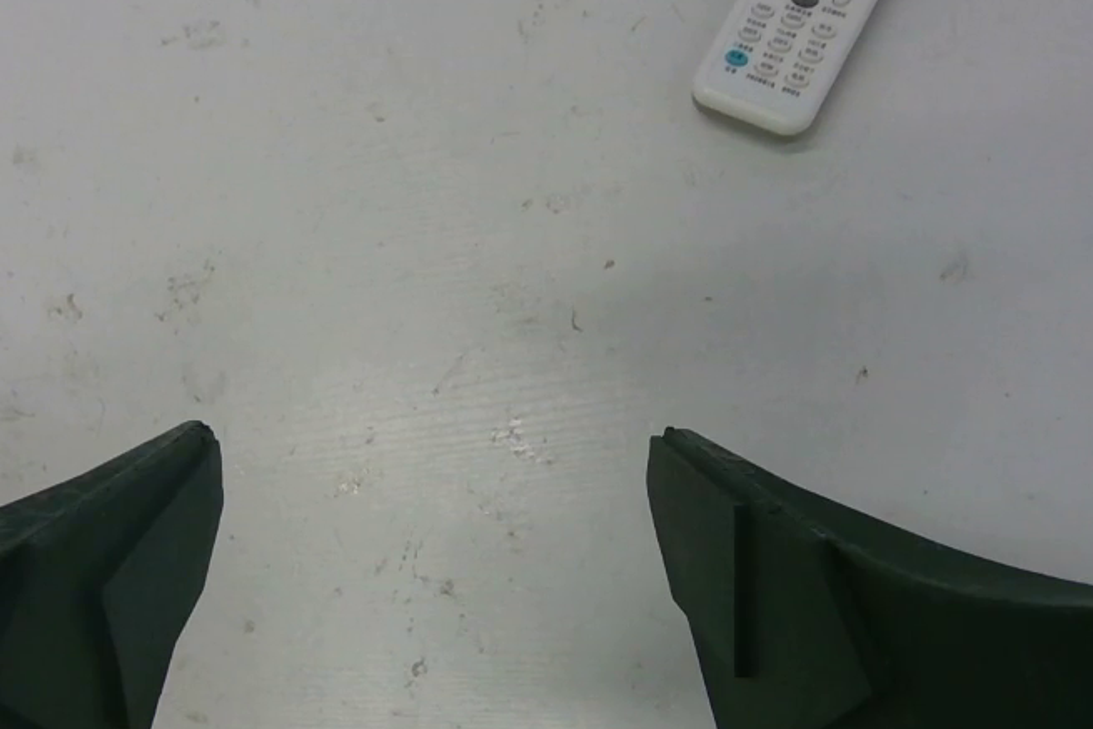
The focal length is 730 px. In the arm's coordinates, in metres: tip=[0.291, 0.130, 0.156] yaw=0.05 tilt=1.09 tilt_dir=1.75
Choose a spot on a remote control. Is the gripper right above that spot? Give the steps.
Remote control: pixel (770, 67)
Where the gripper would land: (535, 467)
Gap right in the picture ~ 0.100 m
Gap up in the picture ~ 0.153 m
Picture right, in the arm's axes = (cos(yaw), sin(yaw)) = (cos(0.05), sin(0.05)) = (0.999, 0.050)
Picture up, in the arm's axes = (-sin(yaw), cos(yaw)) = (-0.050, 0.999)
Move = gap right * picture right + gap up * picture up = 0.100 * (0.999, 0.050) + 0.153 * (-0.050, 0.999) = (0.092, 0.158) m
Goal = tip + move = (0.291, 0.130) + (0.092, 0.158) = (0.383, 0.288) m
Distance to move = sqrt(0.092**2 + 0.158**2) = 0.183 m
Lined up (within 0.02 m)? 0.183 >= 0.02, so no
